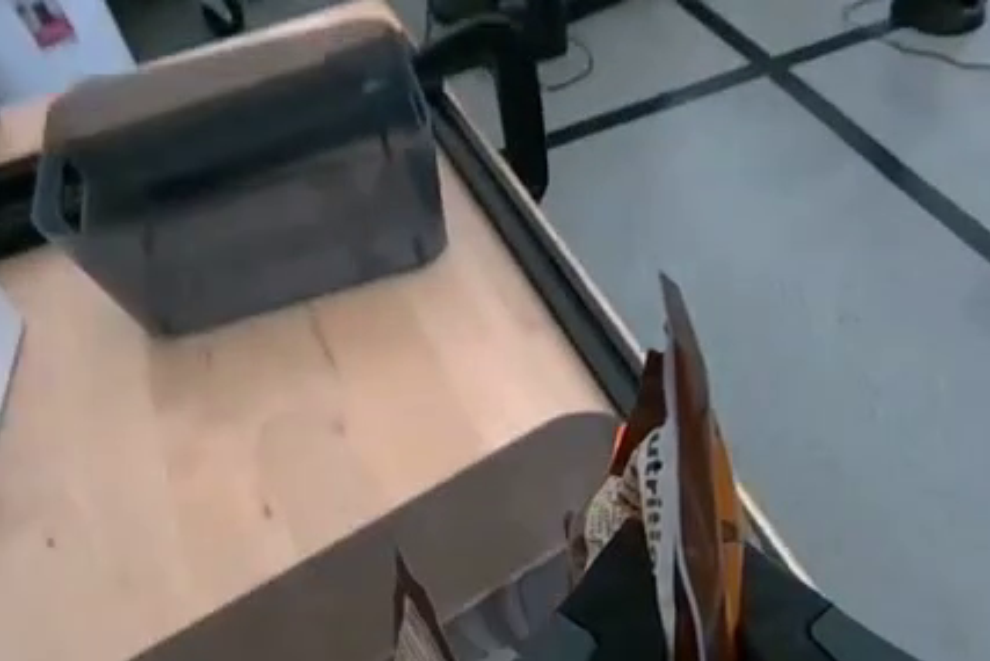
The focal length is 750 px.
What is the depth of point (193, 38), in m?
2.215
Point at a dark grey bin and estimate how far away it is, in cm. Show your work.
Location: (237, 195)
Edges: (40, 229), (431, 139)
Size in pixels = √((431 - 40)² + (229 - 139)²) = 401 px
Actual size ≈ 19.0 cm
Distance from the camera = focal length · actual size / size in pixels = 750 · 19.0 / 401 = 35.5 cm
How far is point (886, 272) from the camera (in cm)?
156.9
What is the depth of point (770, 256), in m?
1.618
